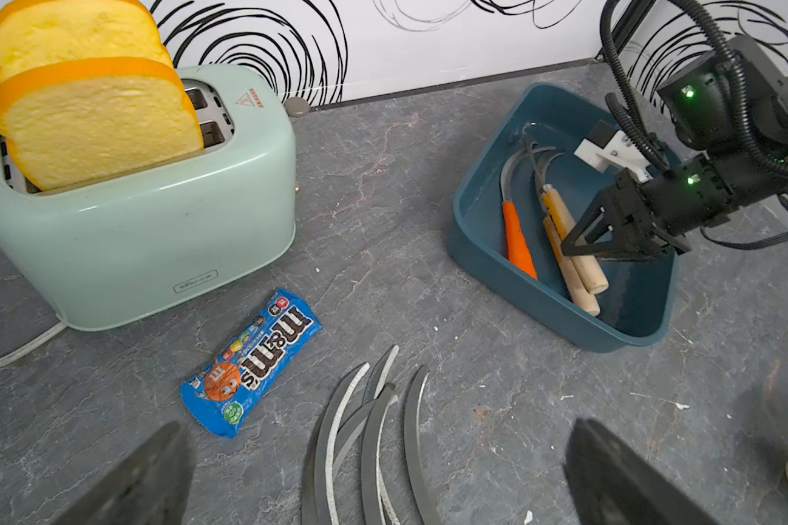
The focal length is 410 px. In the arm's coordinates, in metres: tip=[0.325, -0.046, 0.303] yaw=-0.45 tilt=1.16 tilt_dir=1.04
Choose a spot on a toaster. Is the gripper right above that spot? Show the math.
Toaster: pixel (121, 245)
Going straight down, the gripper lands at: (308, 522)
Error right in the picture ≈ -0.157 m
Error up in the picture ≈ 0.145 m
Picture right, in the arm's axes = (cos(yaw), sin(yaw)) = (cos(-0.45), sin(-0.45)) = (0.900, -0.435)
Picture up, in the arm's axes = (-sin(yaw), cos(yaw)) = (0.435, 0.900)
Move = error right × picture right + error up × picture up = -0.157 × (0.900, -0.435) + 0.145 × (0.435, 0.900) = (-0.078, 0.199) m
Target = tip + move = (0.325, -0.046) + (-0.078, 0.199) = (0.247, 0.153) m
Length of the move = √((-0.078)² + 0.199²) = 0.214 m
Lined up (within 0.02 m)? 0.214 ≥ 0.02, so no
